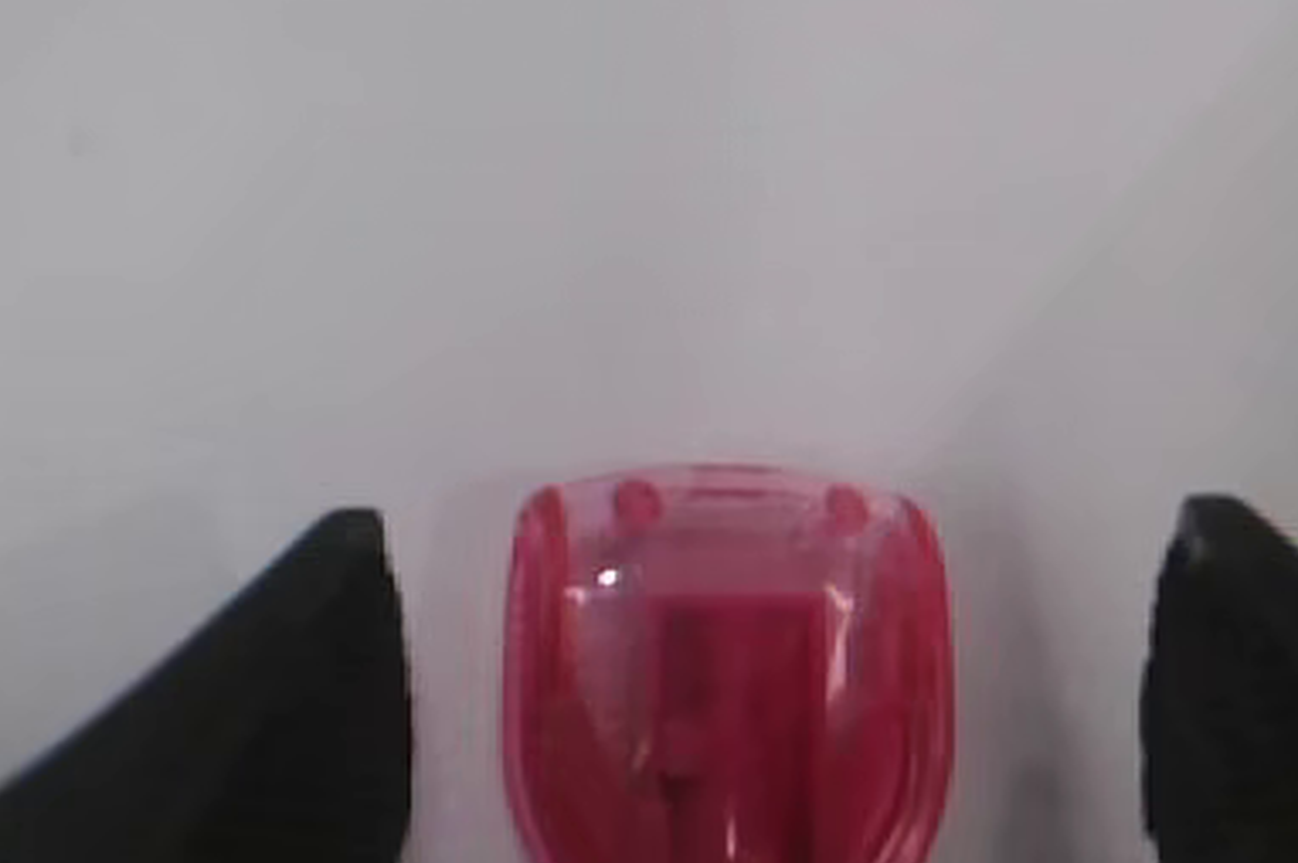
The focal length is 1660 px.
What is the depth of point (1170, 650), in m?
0.11
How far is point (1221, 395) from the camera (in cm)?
17.5
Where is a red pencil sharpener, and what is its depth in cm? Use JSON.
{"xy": [722, 718], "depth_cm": 13.6}
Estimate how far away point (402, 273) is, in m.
0.16
